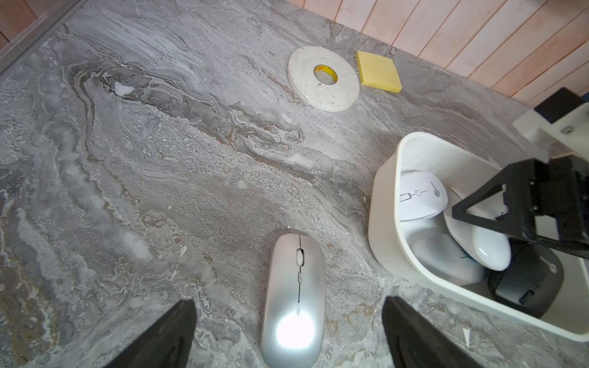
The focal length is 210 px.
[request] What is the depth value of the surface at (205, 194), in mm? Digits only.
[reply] 223
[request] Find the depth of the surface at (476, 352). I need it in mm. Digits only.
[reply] 229
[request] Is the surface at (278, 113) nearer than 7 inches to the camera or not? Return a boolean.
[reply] false
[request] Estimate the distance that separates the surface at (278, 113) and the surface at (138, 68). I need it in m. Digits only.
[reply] 0.182
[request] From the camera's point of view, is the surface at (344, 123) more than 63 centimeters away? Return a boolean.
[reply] false
